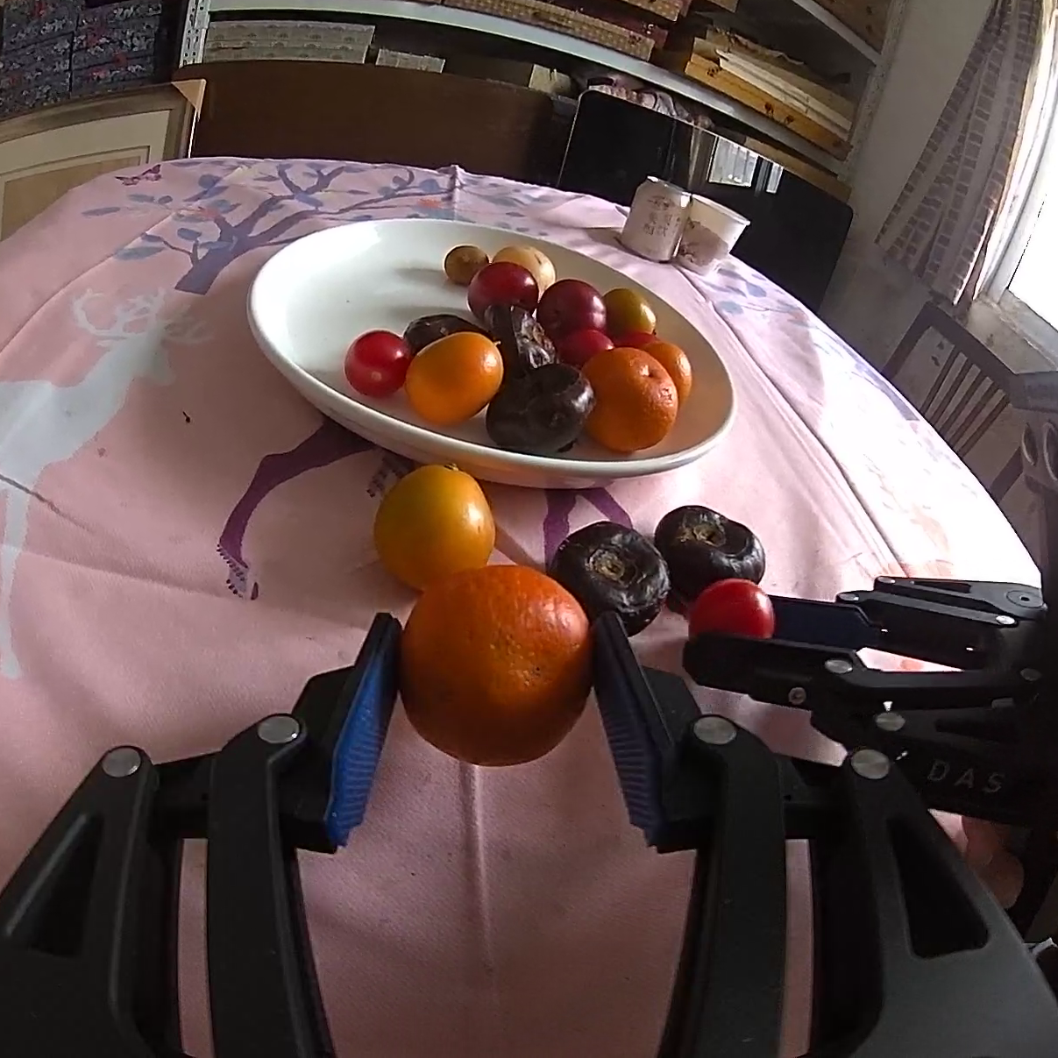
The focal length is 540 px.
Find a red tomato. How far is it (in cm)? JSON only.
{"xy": [378, 359], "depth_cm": 21.1}
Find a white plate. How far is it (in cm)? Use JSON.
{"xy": [349, 280], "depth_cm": 29.3}
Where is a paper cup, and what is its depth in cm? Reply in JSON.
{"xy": [713, 229], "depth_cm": 51.9}
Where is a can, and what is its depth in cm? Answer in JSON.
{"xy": [656, 221], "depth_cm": 52.0}
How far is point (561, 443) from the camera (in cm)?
20.9
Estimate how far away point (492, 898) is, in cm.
10.5
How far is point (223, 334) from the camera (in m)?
0.250
